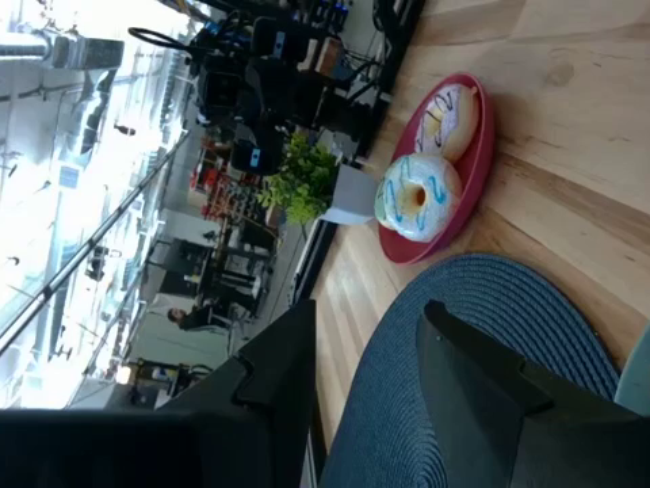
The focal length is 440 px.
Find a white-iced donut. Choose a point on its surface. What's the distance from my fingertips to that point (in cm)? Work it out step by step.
Where the fingertips would meet: pixel (374, 324), depth ≈ 11.0 cm
White-iced donut: pixel (452, 113), depth ≈ 38.7 cm
Forward = object depth − fingertip depth = 38.7 − 11.0 = 27.7 cm
Right of the fingertips ≈ 9.5 cm
Down from the fingertips ≈ -13.8 cm
Distance = √(forward² + right² + down²) = √(27.7² + 9.5² + (-13.8)²) = 32.4 cm
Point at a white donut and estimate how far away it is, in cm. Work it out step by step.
Pixel: (421, 185)
Edges: (399, 234), (438, 156)
Apparent size = √((438 − 399)² + (234 − 156)²) = 87 px
True size ≈ 8.0 cm
Depth = focal length × true size ÷ apparent size = 440 × 8.0 ÷ 87 = 40.5 cm
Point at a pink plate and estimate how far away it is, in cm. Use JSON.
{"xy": [406, 251], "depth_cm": 45.0}
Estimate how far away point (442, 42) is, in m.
0.560
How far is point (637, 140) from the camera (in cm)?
24.5
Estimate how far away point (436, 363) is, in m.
0.089
